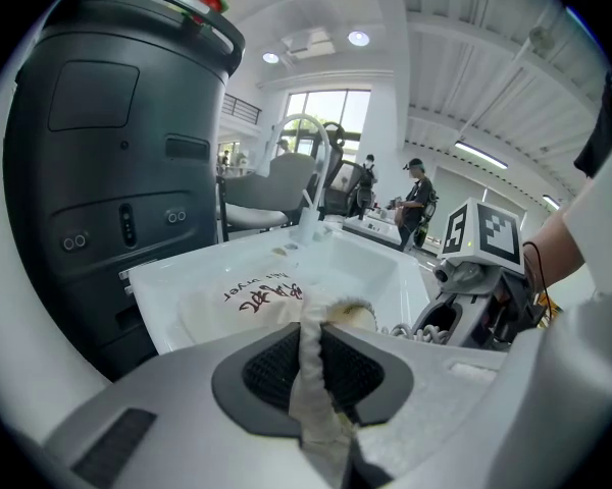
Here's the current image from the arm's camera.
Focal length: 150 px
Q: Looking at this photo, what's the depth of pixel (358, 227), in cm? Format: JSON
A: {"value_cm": 107.4}
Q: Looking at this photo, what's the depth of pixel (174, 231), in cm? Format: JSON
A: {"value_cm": 31.2}
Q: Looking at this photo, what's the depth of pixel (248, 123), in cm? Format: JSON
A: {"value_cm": 503.2}
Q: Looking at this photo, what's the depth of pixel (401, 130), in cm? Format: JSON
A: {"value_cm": 261.5}
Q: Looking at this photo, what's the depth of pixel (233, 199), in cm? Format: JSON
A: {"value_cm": 62.5}
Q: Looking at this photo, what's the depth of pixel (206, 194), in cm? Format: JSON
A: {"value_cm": 37.8}
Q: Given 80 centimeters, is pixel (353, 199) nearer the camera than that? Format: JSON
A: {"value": false}
